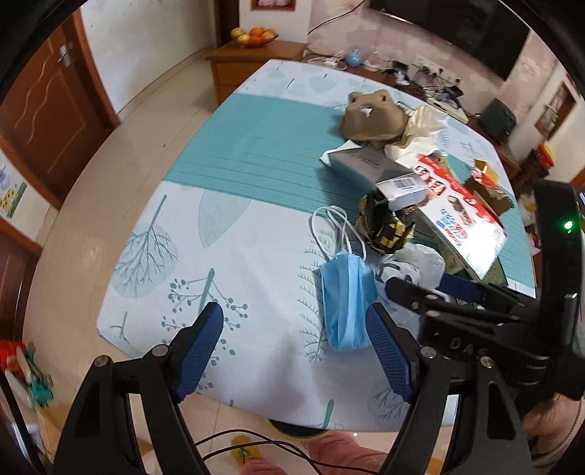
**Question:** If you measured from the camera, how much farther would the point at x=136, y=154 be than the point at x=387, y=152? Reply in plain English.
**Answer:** The point at x=136, y=154 sits 83.8 cm further back.

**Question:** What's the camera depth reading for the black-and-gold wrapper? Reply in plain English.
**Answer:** Estimated at 18.7 cm.

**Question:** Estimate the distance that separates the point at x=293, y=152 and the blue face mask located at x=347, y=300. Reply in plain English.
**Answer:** Approximately 20.3 cm.

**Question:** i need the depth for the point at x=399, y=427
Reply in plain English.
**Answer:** Depth: 15.7 cm.

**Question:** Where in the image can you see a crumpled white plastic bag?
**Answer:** x=417, y=263

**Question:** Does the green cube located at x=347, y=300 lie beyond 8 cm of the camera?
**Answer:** I can't see the green cube here.

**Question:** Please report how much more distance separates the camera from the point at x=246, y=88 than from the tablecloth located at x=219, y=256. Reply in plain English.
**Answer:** About 13.1 cm further away.

